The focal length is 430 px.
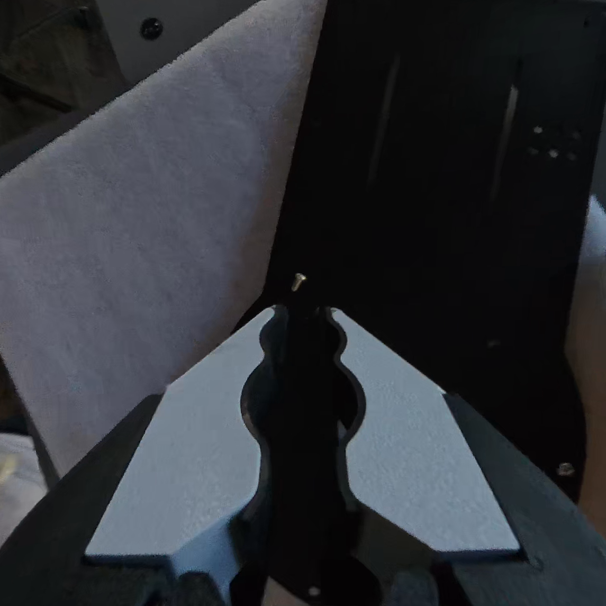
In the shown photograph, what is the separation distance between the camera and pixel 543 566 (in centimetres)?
5.7

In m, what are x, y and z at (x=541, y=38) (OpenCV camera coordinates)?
(0.107, -0.114, 0.202)

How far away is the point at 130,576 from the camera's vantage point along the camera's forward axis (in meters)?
0.06

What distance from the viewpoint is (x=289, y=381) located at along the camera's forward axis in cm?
18.5

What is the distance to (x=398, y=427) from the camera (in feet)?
0.27

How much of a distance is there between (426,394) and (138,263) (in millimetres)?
169

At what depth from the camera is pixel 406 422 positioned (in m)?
0.09

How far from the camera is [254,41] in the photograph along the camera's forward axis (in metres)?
0.23

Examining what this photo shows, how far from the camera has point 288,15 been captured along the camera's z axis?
227 millimetres

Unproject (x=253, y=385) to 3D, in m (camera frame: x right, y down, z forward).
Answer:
(-0.011, 0.020, 0.098)

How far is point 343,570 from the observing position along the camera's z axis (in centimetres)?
16.6

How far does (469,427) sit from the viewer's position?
3.28 inches

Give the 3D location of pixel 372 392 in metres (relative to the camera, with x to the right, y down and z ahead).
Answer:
(0.016, 0.021, 0.093)

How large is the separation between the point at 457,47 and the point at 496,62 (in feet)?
0.06
